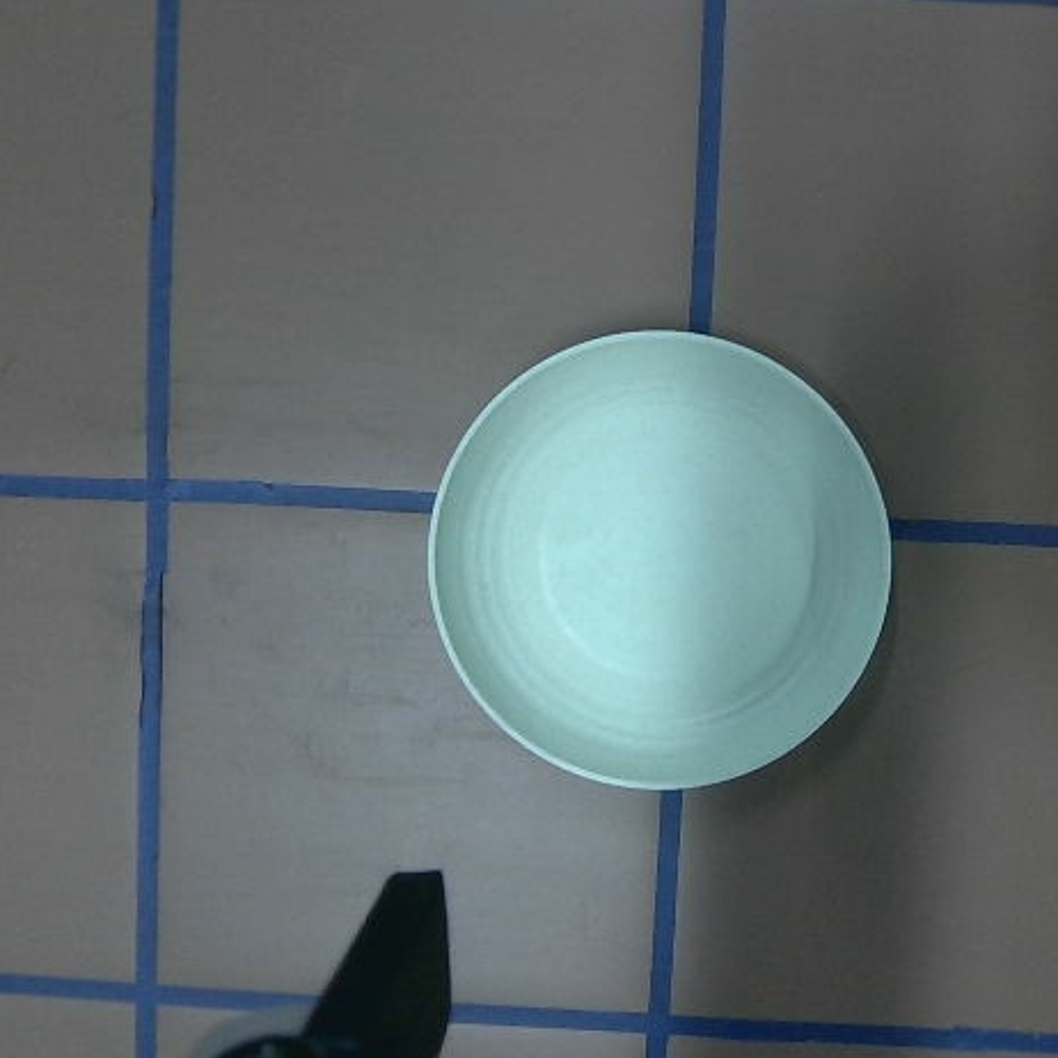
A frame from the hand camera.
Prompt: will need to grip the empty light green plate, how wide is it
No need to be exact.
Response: 200 millimetres

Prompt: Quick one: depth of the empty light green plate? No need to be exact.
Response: 479 millimetres

